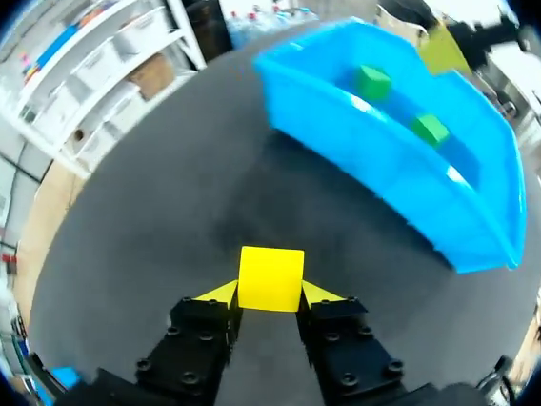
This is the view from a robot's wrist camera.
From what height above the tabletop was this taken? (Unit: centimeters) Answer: approx. 14cm
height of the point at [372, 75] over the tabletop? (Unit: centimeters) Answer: approx. 4cm
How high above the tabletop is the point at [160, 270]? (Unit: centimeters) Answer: approx. 0cm
